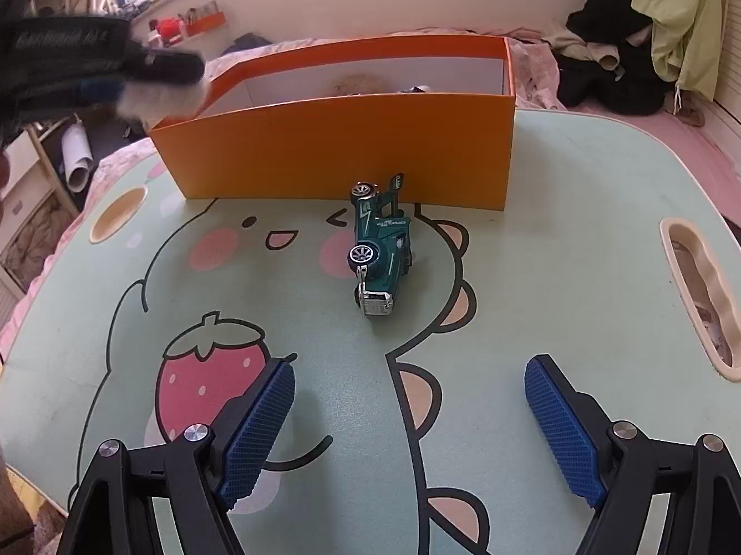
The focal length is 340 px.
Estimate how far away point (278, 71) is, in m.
0.251
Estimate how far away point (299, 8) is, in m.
1.101
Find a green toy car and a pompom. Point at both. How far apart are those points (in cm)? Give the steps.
Green toy car: at (382, 258), depth ~ 13.0 cm
Pompom: at (160, 94), depth ~ 11.8 cm
Offset across the image ~ 13.9 cm
Depth offset = 13.0 - 11.8 = 1.2 cm
Straight-line distance = sqrt(offset across the image**2 + depth offset**2) = sqrt(13.9**2 + 1.2**2) = 14.0 cm
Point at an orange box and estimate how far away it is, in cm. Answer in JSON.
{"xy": [343, 148], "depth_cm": 16.5}
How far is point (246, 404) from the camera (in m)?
0.084
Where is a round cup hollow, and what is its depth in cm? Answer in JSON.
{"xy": [117, 220], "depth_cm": 23.6}
